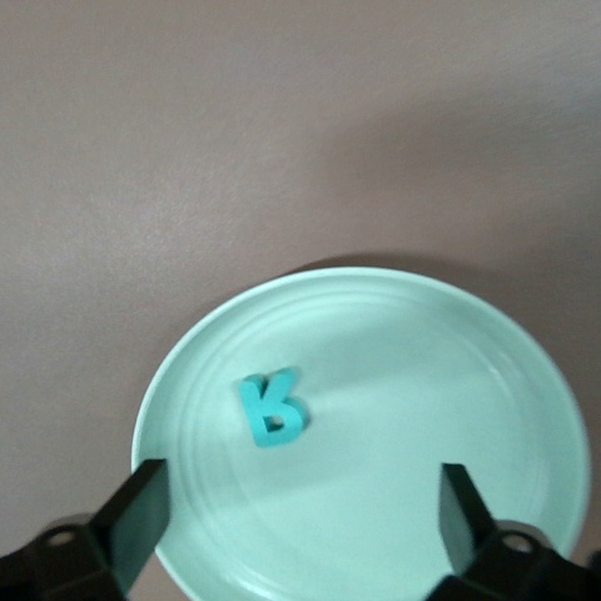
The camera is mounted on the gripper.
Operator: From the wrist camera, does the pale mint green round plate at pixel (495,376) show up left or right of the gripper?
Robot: right
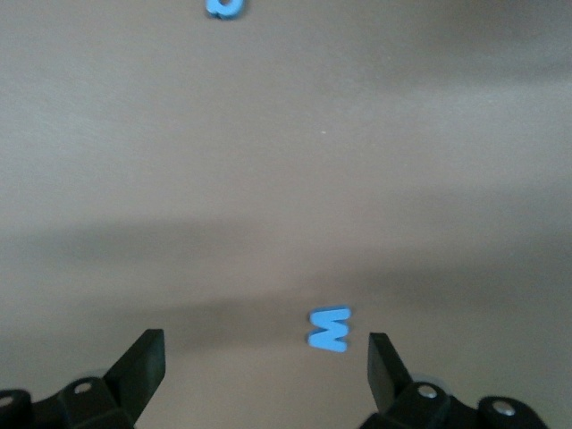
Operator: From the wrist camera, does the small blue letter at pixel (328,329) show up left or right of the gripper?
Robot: right
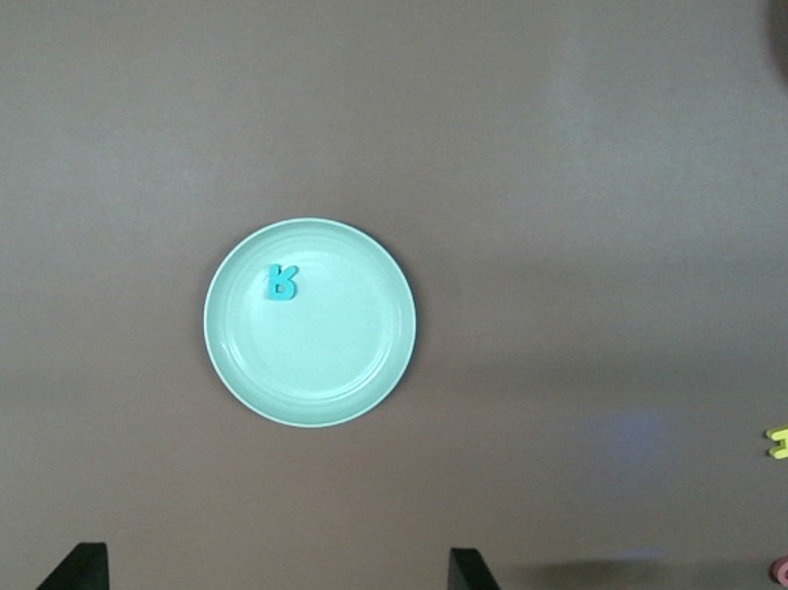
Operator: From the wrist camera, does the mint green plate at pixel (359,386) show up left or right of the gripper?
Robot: right
